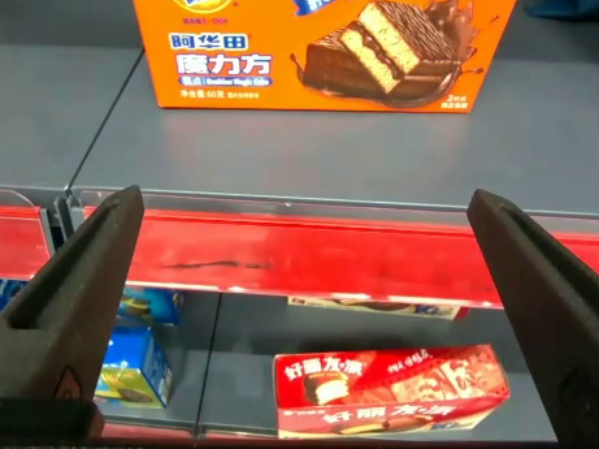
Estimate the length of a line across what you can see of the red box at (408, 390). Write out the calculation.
Real span ≈ 24.1 cm
Edge pixels: (274, 397), (508, 385)
Span in the image = sqrt((508 - 274)^2 + (397 - 385)^2) = 234 px
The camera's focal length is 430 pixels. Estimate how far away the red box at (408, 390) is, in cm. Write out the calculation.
Distance from the camera = focal length * real span / span in the image = 430 * 24.1 / 234 = 44.3 cm
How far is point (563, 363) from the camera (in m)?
0.082
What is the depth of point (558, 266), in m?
0.092
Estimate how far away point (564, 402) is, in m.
0.082
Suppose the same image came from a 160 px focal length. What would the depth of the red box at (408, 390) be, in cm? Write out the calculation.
Distance from the camera = focal length * real span / span in the image = 160 * 24.1 / 234 = 16.5 cm
